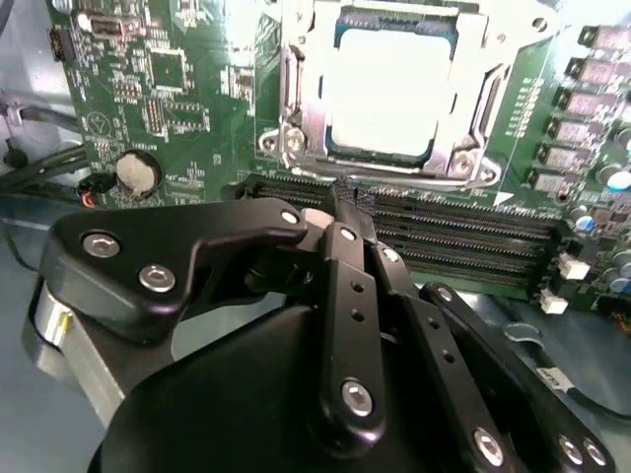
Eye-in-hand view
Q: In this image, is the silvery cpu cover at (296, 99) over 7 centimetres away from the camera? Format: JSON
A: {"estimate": true}
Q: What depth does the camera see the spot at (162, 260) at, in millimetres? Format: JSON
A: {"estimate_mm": 75}
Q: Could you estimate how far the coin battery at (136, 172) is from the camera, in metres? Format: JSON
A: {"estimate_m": 0.188}
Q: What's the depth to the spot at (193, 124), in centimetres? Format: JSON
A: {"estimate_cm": 17.5}
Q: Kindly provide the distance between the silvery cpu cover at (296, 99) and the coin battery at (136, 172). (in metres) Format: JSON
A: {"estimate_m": 0.089}
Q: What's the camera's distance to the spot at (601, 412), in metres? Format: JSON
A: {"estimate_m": 0.144}
